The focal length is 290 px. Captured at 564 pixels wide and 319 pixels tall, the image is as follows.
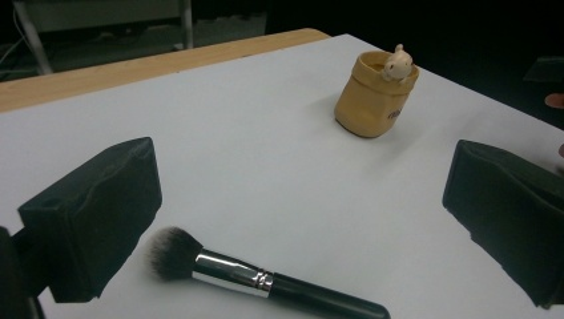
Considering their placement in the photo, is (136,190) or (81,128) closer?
(136,190)

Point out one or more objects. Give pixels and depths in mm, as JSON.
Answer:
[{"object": "brush", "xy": [266, 282], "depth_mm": 179}]

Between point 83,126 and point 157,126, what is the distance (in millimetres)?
68

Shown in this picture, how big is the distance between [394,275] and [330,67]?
1.197 feet

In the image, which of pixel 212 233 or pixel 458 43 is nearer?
pixel 212 233

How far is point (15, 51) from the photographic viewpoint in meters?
1.47

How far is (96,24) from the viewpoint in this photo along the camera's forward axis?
142.7cm

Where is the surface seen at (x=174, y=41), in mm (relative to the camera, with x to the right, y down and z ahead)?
(-714, -792, 1938)

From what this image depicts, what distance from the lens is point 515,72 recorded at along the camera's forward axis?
27.38 inches

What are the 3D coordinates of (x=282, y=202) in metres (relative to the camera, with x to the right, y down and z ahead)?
(0.002, 0.038, 0.249)

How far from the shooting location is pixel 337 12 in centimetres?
109.0

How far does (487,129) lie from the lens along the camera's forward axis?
40.9 cm

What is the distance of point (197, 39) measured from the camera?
206.7 cm

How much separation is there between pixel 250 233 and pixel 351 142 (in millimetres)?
169

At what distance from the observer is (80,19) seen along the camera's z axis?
1.36 metres

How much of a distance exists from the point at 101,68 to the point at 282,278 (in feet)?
1.24

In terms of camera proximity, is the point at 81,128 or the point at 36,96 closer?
the point at 81,128

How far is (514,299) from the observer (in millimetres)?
214
